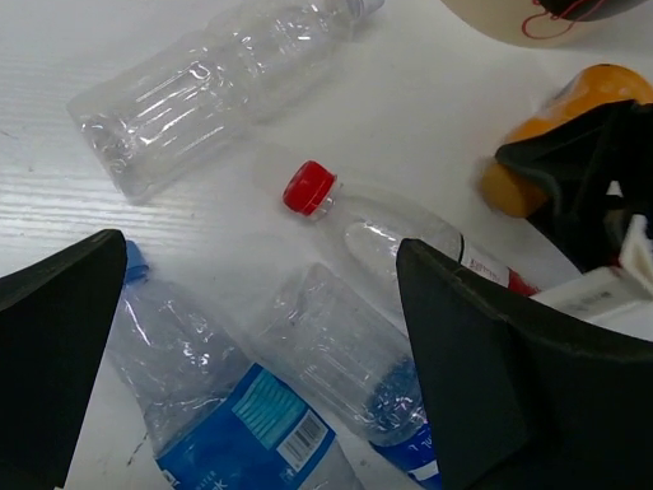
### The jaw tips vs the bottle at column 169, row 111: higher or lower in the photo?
Lower.

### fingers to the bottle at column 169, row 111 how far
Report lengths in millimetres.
196 mm.

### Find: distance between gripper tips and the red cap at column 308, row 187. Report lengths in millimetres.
147 mm.

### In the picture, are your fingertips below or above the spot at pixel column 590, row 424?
Above.

